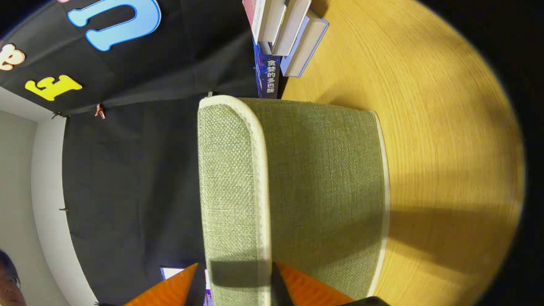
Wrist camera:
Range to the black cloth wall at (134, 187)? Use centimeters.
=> 89 cm
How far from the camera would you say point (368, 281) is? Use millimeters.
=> 161 mm
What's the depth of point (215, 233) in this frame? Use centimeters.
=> 12 cm
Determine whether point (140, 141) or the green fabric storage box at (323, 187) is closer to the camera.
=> the green fabric storage box at (323, 187)
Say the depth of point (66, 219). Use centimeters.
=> 75 cm
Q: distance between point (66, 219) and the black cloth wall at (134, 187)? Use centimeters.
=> 71 cm
